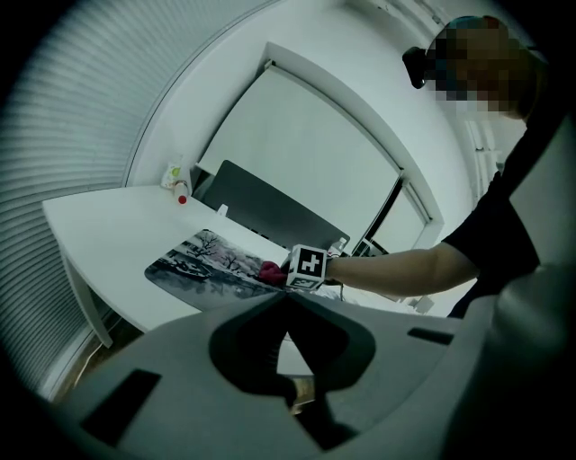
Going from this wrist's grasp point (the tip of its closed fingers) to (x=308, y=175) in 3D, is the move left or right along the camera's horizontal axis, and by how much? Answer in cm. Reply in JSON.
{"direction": "right", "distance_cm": 12.1}

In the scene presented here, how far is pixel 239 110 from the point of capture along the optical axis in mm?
648

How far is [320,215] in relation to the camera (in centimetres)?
91.2

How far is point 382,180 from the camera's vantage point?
0.910 metres

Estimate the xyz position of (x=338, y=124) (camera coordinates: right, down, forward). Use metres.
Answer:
(0.340, -0.688, 0.750)

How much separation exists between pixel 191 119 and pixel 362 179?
3.579 feet

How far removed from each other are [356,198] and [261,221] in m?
0.703

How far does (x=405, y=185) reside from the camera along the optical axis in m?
0.992

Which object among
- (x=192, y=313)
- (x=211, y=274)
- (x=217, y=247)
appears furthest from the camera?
(x=217, y=247)

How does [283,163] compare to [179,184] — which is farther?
[283,163]

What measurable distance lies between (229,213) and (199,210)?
0.148 metres

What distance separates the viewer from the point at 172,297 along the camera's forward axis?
0.185 meters

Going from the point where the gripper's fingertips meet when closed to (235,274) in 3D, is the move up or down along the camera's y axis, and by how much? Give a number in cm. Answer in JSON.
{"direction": "down", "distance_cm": 7.7}

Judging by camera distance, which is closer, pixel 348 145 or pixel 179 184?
pixel 179 184

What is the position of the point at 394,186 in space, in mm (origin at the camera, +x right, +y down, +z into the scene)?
(894, -342, 945)

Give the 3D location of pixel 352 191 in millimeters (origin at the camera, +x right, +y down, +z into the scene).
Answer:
(458, -252, 899)

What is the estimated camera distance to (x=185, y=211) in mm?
467

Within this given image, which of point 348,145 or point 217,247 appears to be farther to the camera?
point 348,145

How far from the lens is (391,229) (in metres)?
1.133

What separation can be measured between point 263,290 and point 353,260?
0.817 feet

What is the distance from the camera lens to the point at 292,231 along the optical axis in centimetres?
71.0

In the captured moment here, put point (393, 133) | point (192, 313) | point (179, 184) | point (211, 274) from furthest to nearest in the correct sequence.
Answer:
point (393, 133) → point (179, 184) → point (211, 274) → point (192, 313)

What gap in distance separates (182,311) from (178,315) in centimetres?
1.2

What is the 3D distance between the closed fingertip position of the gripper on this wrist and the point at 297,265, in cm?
15.5

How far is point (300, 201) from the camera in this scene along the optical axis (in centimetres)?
86.4

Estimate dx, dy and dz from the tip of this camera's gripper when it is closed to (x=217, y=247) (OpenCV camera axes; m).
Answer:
(-0.234, 0.012, 0.296)

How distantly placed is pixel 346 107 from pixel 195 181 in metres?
1.204
